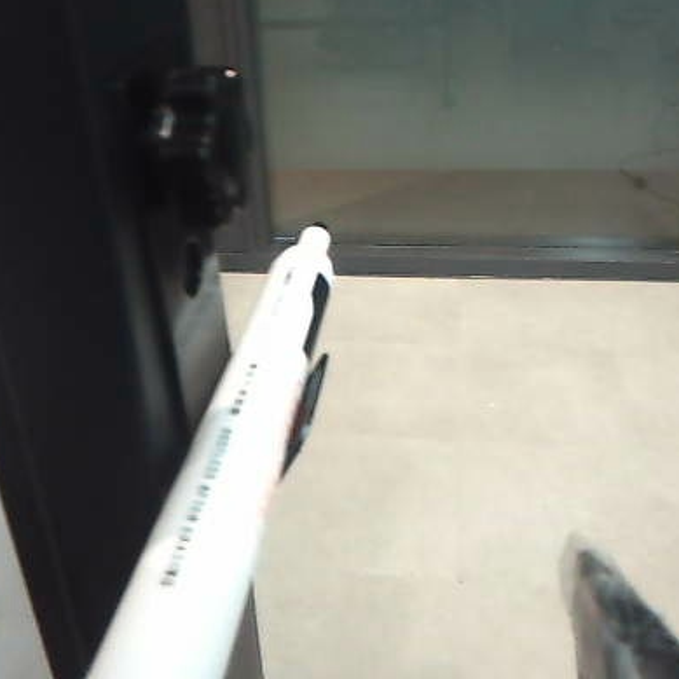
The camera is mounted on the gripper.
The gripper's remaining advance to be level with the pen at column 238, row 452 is 0.9 inches.
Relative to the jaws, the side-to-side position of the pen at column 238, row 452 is 0.3 inches to the left.
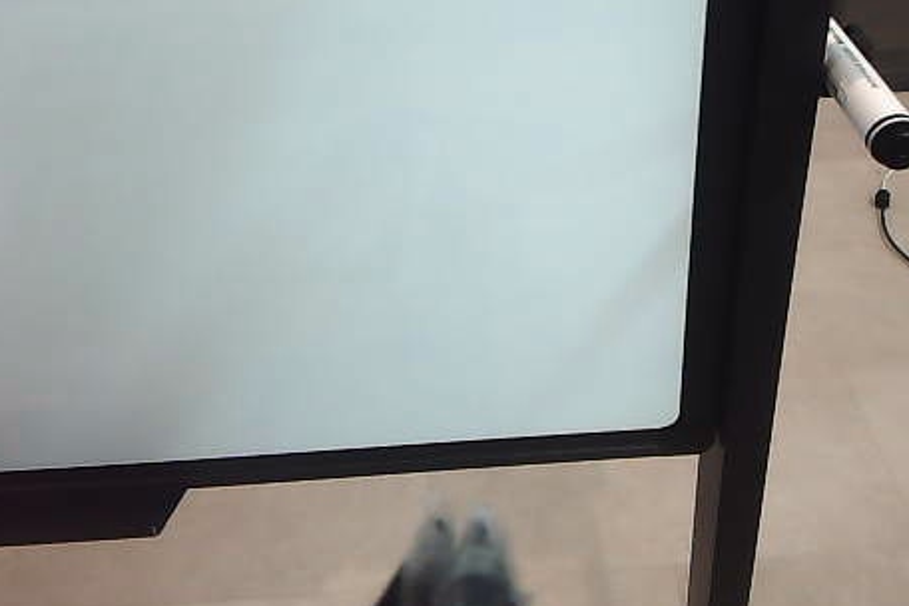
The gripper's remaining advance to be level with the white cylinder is 7.3 inches.
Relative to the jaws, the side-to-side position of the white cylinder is 4.1 inches to the right.
